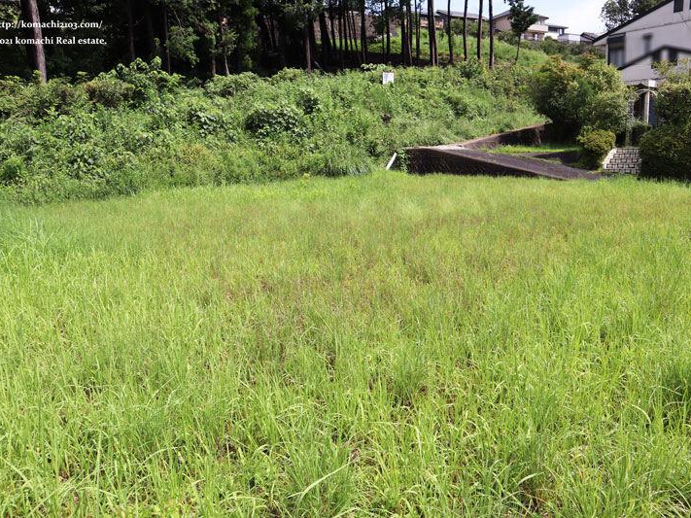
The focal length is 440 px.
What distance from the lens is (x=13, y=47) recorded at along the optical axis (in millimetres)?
27910

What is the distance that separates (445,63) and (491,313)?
4414 centimetres

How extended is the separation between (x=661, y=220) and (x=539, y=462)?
16.0 ft

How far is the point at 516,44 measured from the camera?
203 ft

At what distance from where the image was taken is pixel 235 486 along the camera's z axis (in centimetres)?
156

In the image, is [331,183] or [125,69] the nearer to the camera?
[331,183]

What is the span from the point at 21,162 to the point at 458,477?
36.6ft

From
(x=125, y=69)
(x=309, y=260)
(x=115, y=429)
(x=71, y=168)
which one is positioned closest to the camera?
(x=115, y=429)

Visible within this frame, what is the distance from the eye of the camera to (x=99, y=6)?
25826 millimetres

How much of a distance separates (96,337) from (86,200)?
7.28m

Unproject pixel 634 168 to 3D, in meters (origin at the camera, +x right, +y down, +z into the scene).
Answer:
(8.89, -2.78, 13.46)

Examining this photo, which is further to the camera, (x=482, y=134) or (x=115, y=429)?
(x=482, y=134)

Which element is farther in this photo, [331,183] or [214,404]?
[331,183]

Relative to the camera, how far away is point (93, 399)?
206 centimetres

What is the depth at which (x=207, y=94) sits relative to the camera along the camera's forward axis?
57.1 ft

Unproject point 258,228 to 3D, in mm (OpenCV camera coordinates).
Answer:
(-1135, -391, 5673)

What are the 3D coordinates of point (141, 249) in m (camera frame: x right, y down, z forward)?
(-2.18, -0.10, 4.67)

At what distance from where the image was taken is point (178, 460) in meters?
1.76

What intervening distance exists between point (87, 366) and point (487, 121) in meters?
21.3

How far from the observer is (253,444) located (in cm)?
176

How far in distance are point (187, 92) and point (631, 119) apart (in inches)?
654

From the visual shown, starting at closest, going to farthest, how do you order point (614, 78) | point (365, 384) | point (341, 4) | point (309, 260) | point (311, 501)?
point (311, 501)
point (365, 384)
point (309, 260)
point (614, 78)
point (341, 4)

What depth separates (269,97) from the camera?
1580cm
